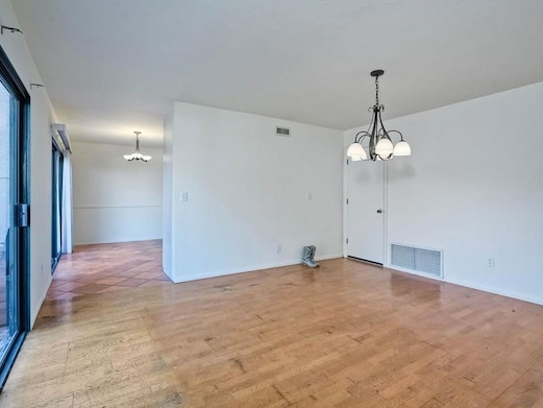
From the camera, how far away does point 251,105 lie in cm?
424

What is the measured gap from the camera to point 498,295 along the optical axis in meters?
3.79

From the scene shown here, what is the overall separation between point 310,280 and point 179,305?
6.45 ft

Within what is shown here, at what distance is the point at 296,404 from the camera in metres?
1.74

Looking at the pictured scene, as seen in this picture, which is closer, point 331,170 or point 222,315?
point 222,315

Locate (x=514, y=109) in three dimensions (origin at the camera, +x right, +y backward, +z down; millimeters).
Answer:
(3036, -3724, -1191)

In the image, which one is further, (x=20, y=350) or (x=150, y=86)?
(x=150, y=86)

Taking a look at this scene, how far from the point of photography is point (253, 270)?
4.71 m

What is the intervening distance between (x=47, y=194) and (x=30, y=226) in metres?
1.07

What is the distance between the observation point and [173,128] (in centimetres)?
403

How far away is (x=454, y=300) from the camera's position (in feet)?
11.8

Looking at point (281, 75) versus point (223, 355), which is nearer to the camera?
point (223, 355)

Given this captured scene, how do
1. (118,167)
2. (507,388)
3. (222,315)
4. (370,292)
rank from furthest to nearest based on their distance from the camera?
(118,167)
(370,292)
(222,315)
(507,388)

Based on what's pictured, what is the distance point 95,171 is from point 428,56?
7.59 metres

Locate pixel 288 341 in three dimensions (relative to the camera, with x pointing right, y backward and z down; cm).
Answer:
(14, -249, 122)

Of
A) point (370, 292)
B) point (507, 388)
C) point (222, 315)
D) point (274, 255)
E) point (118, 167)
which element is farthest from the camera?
point (118, 167)

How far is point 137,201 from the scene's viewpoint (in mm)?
7790

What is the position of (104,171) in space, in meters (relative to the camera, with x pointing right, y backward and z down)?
(-4.49, -7.30, -0.86)

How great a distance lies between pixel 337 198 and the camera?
5.84m

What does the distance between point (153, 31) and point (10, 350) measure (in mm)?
2836

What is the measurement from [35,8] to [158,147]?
6125 mm

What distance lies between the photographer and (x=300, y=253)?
5321 millimetres

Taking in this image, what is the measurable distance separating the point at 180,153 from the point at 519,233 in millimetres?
4578
